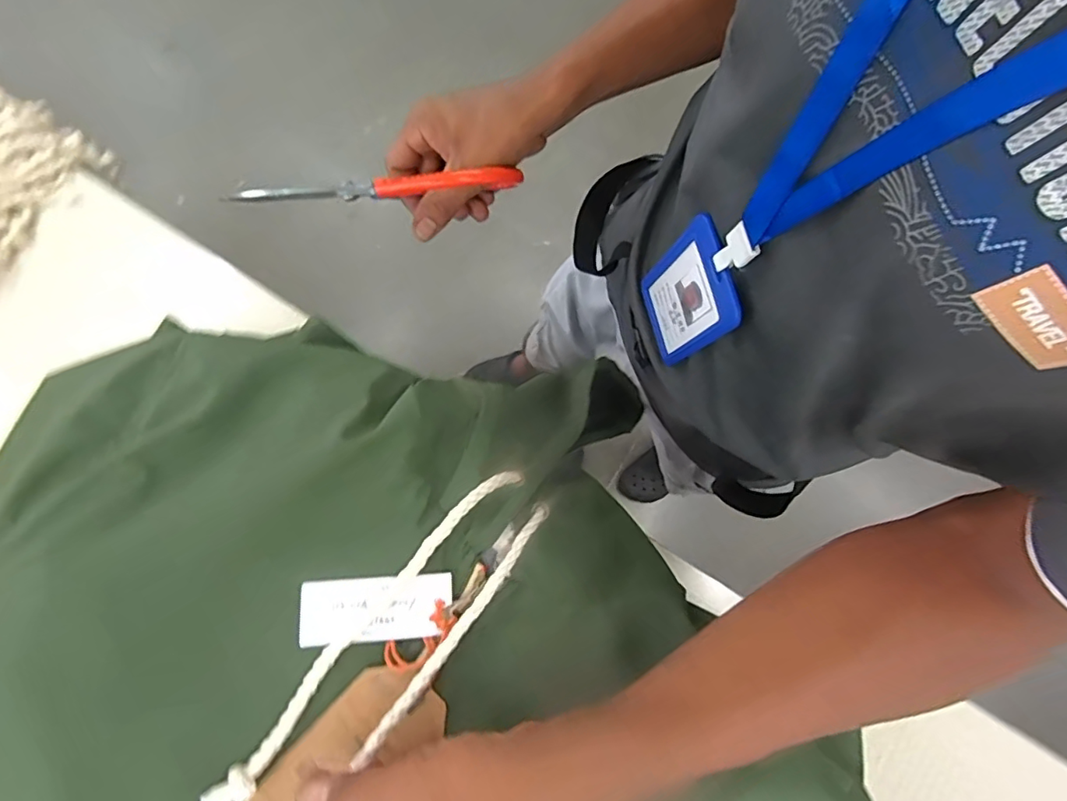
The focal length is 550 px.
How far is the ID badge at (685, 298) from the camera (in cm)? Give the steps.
Edge pixels: (692, 220), (728, 333)
Real size ≈ 7.7 cm
Size in pixels = √((728 − 692)² + (333 − 220)²) = 119 px
Depth = focal length × real size ÷ size in pixels = 550 × 7.7 ÷ 119 = 35.6 cm
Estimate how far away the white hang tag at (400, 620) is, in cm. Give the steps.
Edge pixels: (299, 612), (452, 601)
Real size ≈ 8.5 cm
Size in pixels = √((452 − 299)² + (612 − 601)²) = 153 px
Depth = focal length × real size ÷ size in pixels = 550 × 8.5 ÷ 153 = 30.6 cm
